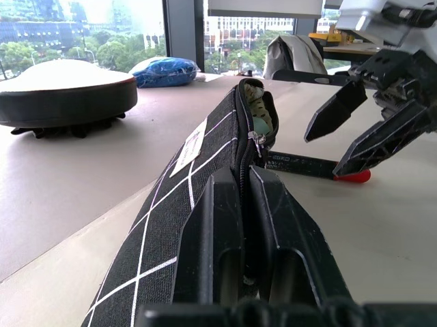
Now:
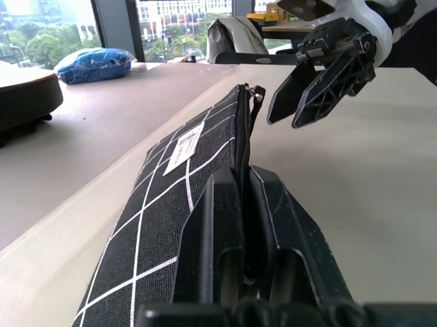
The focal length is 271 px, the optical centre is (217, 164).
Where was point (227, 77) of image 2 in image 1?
[287, 94]
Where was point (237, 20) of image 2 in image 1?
[299, 39]
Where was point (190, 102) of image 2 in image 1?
hidden
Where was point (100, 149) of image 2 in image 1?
[168, 150]
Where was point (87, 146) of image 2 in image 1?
[155, 145]
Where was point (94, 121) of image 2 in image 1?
[161, 123]
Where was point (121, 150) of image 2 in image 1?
hidden
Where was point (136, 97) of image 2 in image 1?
[199, 105]
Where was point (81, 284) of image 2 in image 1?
hidden
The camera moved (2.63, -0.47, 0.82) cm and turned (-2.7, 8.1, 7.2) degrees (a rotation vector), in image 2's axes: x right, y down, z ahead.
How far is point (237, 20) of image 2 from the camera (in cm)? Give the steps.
Same point in image 1: (299, 39)
Lens distortion: small
Corrected for the turn = (299, 39) rotated by (2.7, -8.1, -7.2) degrees = (243, 20)
Parallax in x = 243 − 237 = 6 px, too small to triangulate
Depth ≈ 110.9 cm
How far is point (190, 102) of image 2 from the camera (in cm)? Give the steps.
Same point in image 1: hidden, so can't triangulate
Depth ≈ 44.8 cm
